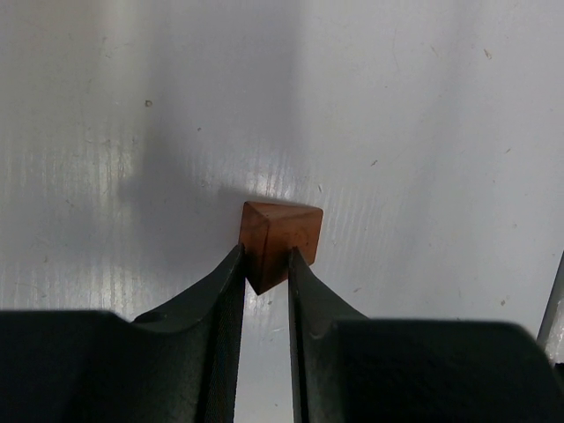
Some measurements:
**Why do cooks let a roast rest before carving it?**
Resting helps the meat hold on to its juices when it's cut.

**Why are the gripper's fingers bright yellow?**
They're black, not yellow.

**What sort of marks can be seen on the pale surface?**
Small dark specks and faint streaks

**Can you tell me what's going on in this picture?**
A dark gripper reaches down to a small reddish-brown block on a pale, speckled surface.

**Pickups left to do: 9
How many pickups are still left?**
9 pickups

**Looking at this frame, how far are the fingertips from the reddish-brown block @ (282, 231)?**
Around 13 millimeters, I'd say.

